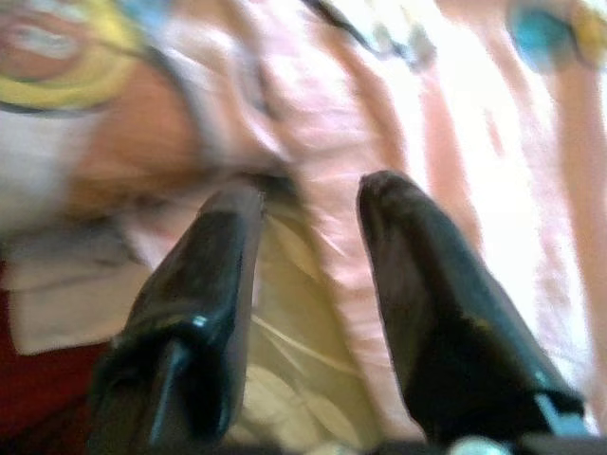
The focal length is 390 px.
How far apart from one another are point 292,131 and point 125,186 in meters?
0.083

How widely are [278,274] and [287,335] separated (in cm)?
3.7

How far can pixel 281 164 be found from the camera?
192mm

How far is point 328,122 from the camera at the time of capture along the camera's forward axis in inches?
7.45

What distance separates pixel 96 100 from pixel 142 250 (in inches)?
3.27

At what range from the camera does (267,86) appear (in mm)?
184

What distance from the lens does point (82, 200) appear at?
176mm

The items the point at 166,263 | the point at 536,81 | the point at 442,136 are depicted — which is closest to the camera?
the point at 166,263

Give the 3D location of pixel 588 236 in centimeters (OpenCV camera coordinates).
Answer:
(16.1, 0.7, 20.9)

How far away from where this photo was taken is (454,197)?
0.650 feet

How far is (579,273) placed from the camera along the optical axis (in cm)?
19.9

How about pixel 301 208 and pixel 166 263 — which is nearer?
pixel 166 263

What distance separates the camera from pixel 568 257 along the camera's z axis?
20.0 cm

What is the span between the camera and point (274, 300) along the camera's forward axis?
8.38 inches

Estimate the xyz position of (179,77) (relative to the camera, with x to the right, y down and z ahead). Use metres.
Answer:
(-0.056, -0.068, 0.174)

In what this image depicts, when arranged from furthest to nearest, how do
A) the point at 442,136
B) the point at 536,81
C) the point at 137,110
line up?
the point at 536,81 → the point at 442,136 → the point at 137,110

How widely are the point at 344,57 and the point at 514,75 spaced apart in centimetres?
12.6

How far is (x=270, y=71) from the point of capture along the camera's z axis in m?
0.185

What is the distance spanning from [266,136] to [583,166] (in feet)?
0.642

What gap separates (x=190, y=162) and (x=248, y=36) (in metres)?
0.070

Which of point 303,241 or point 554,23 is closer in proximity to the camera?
point 303,241

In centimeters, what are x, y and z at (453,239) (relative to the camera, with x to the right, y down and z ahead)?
(2.7, 0.3, 6.6)

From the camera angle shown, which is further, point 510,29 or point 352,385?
point 510,29
